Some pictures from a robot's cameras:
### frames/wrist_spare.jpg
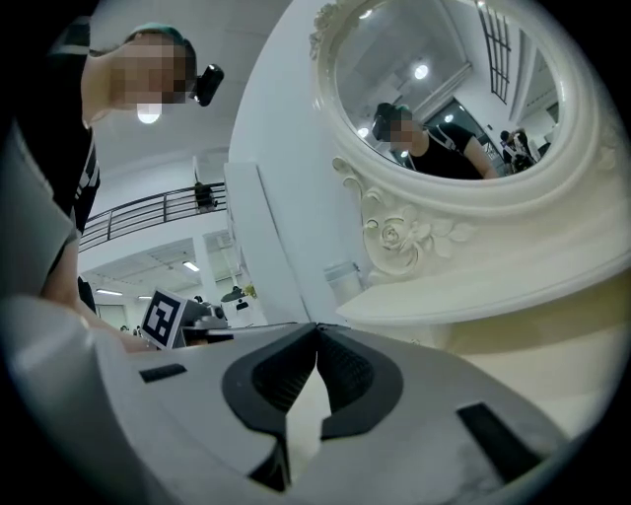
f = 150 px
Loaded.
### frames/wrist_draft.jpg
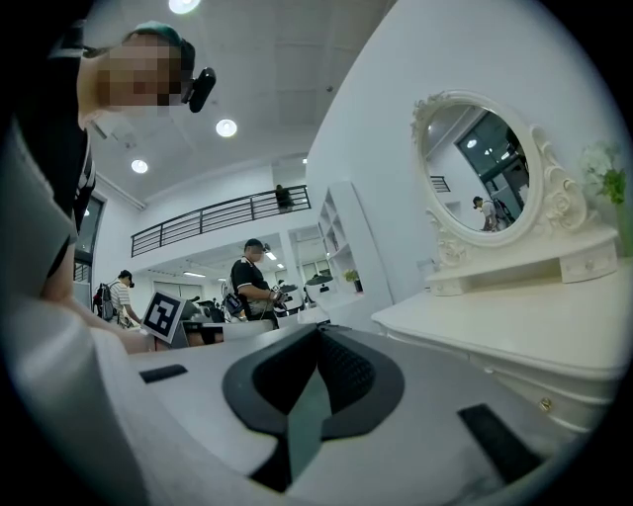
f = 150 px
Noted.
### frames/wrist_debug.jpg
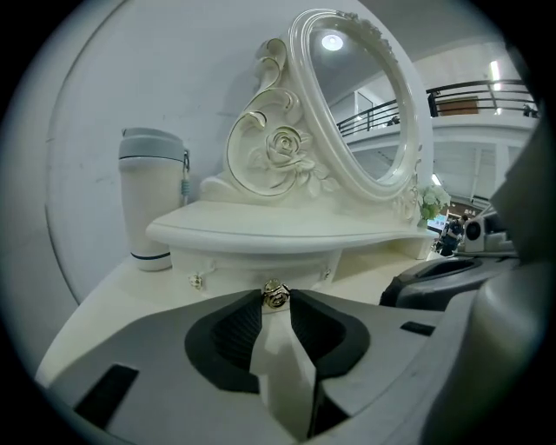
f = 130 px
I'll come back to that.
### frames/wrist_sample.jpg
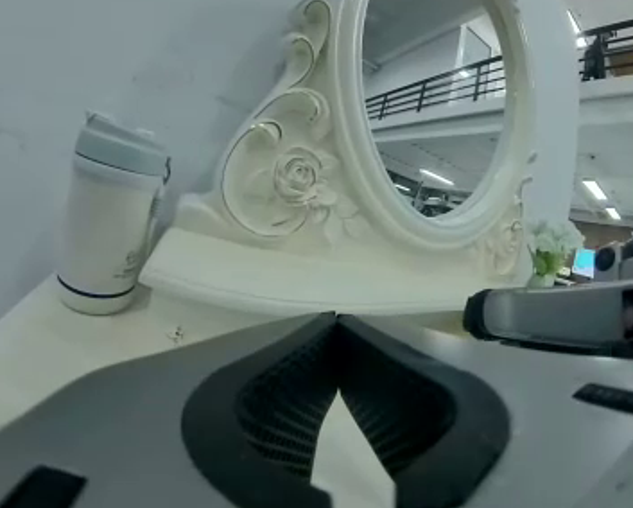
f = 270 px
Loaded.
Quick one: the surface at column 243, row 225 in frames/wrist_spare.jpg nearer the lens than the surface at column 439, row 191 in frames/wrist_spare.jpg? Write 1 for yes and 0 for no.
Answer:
0
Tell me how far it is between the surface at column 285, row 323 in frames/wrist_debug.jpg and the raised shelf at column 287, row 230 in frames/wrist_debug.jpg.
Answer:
A straight line from the surface at column 285, row 323 in frames/wrist_debug.jpg to the raised shelf at column 287, row 230 in frames/wrist_debug.jpg would be 106 mm long.
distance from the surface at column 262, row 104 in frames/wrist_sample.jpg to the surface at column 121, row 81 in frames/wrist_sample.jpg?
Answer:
The real-world distance between the surface at column 262, row 104 in frames/wrist_sample.jpg and the surface at column 121, row 81 in frames/wrist_sample.jpg is approximately 185 mm.
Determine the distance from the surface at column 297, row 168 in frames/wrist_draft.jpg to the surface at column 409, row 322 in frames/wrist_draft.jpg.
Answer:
A straight line from the surface at column 297, row 168 in frames/wrist_draft.jpg to the surface at column 409, row 322 in frames/wrist_draft.jpg would be 5204 mm long.
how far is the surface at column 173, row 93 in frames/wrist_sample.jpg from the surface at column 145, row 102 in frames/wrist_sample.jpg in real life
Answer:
Measured in 3D, the distance from the surface at column 145, row 102 in frames/wrist_sample.jpg to the surface at column 173, row 93 in frames/wrist_sample.jpg is 35 mm.
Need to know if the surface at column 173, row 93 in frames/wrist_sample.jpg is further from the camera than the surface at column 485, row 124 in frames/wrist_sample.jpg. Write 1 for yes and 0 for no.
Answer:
0
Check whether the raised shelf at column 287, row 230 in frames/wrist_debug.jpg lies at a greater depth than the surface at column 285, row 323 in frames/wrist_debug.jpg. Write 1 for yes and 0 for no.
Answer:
0
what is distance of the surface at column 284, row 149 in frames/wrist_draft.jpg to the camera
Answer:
The surface at column 284, row 149 in frames/wrist_draft.jpg lies at roughly 4310 mm from the camera.
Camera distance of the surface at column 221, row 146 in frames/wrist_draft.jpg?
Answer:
Seen from the camera, the surface at column 221, row 146 in frames/wrist_draft.jpg lies at a depth of 3624 mm.
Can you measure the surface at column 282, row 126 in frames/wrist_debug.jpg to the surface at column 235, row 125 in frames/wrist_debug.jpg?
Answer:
The distance separating the surface at column 282, row 126 in frames/wrist_debug.jpg and the surface at column 235, row 125 in frames/wrist_debug.jpg is roughly 72 mm.
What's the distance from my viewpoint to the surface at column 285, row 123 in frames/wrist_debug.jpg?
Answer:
The z-distance from the camera to the surface at column 285, row 123 in frames/wrist_debug.jpg is 188 mm.
